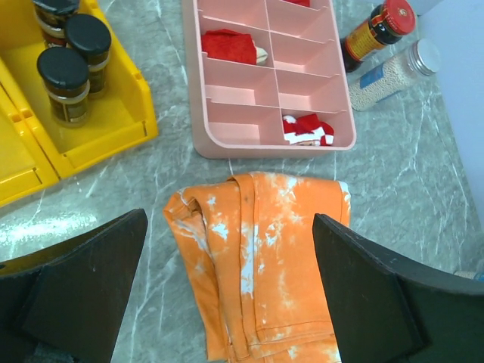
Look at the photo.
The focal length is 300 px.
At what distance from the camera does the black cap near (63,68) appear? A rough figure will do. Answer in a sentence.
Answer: It's 0.26 m away.
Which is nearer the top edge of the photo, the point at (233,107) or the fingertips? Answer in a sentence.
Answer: The point at (233,107) is nearer the top of the photo than the fingertips.
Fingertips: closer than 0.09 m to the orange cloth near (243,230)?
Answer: No.
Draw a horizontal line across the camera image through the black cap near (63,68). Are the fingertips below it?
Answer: Yes.
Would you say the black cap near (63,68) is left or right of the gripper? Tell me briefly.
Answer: Looks like left.
